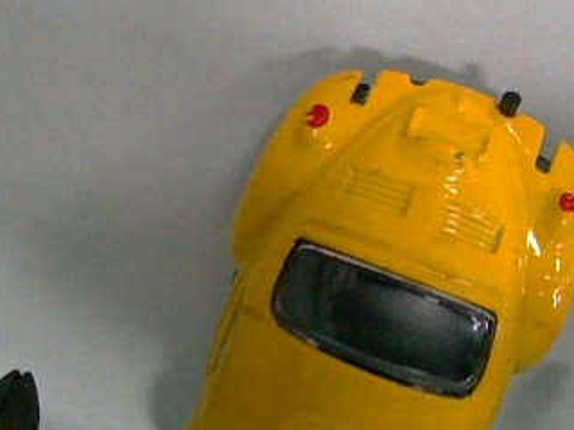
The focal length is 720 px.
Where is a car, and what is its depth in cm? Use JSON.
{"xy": [384, 359], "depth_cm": 8.4}
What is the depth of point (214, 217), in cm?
12.5
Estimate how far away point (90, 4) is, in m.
0.113
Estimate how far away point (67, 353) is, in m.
0.159
